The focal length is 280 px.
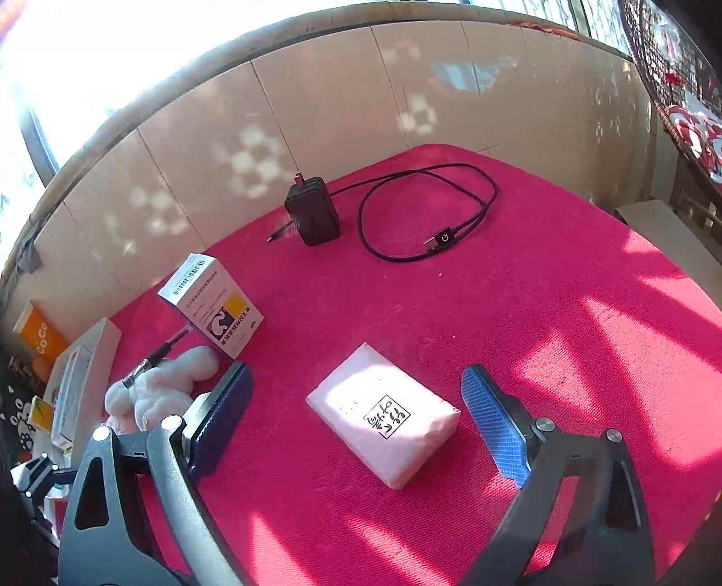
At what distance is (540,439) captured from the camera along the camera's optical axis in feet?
0.20

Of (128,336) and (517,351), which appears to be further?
(128,336)

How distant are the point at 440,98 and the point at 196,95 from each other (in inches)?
16.25

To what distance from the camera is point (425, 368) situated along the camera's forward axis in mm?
170

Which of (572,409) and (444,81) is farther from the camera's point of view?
(444,81)

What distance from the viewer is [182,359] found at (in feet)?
0.67

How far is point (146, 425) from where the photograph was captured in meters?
0.14

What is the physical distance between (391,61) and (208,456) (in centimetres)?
52.5

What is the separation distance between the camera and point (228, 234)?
42.6 cm

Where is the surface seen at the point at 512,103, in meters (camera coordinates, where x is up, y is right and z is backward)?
(0.430, 0.348, -0.442)

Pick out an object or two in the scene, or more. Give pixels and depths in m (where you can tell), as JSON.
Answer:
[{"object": "pink wrapped packet", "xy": [384, 415], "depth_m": 0.129}, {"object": "white-and-yellow box", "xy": [212, 307], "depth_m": 0.201}, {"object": "black adapter", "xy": [312, 217], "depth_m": 0.285}, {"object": "looped cable", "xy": [429, 217]}, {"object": "pen", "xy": [158, 356], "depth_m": 0.193}]

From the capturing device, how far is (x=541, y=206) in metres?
0.23

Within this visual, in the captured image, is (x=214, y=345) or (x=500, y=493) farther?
(x=214, y=345)

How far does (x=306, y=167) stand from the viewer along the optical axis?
41.0cm

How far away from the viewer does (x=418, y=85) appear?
37.7cm

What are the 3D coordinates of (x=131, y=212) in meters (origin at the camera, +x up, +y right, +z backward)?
(0.134, -0.372, -0.330)

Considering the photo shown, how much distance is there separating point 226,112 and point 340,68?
188 millimetres

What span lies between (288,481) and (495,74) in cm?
71.2
